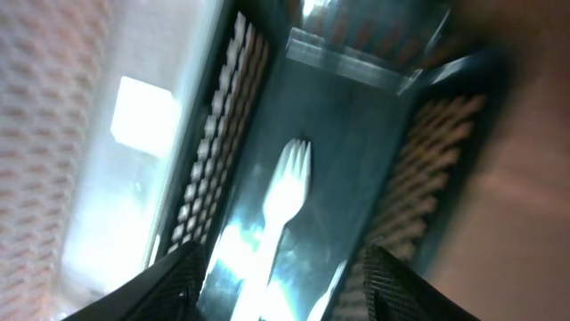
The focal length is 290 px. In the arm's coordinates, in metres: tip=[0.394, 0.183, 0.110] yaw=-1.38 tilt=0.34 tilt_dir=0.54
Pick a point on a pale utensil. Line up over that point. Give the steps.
Pale utensil: pixel (286, 196)
Spot straight below the gripper: (302, 191)
Error right in the picture ≈ -0.011 m
Error up in the picture ≈ -0.003 m
Picture right, in the arm's axes = (cos(yaw), sin(yaw)) = (cos(-1.38), sin(-1.38)) = (0.190, -0.982)
Picture up, in the arm's axes = (-sin(yaw), cos(yaw)) = (0.982, 0.190)
Move = error right × picture right + error up × picture up = -0.011 × (0.190, -0.982) + (-0.003) × (0.982, 0.190) = (-0.005, 0.010) m
Goal = tip + move = (0.394, 0.183) + (-0.005, 0.010) = (0.389, 0.193) m
Length of the move = √((-0.005)² + 0.010²) = 0.011 m
Lined up before moving (within 0.02 m)? 0.011 < 0.02, so yes
